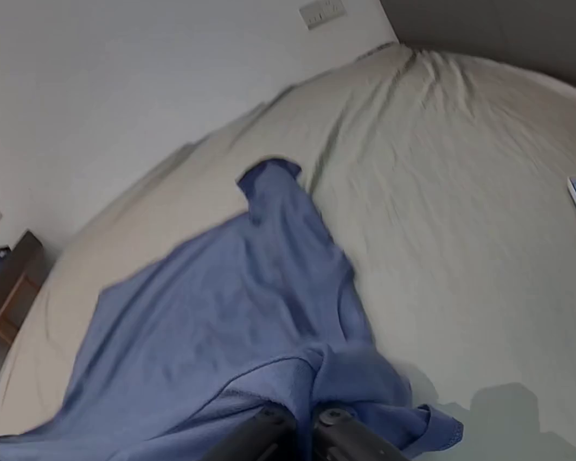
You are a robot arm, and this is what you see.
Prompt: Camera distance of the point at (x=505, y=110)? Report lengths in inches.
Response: 16.7 inches

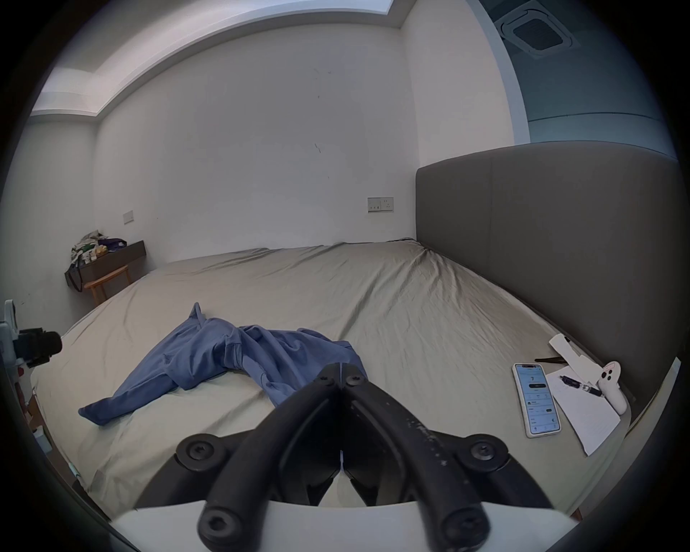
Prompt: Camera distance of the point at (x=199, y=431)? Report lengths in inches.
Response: 8.2 inches

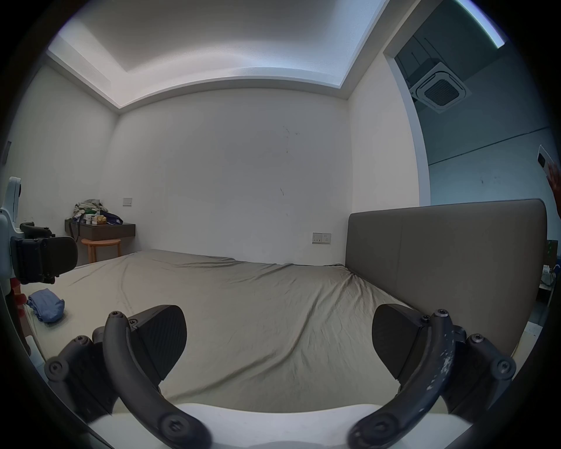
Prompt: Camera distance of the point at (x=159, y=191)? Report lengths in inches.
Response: 55.9 inches

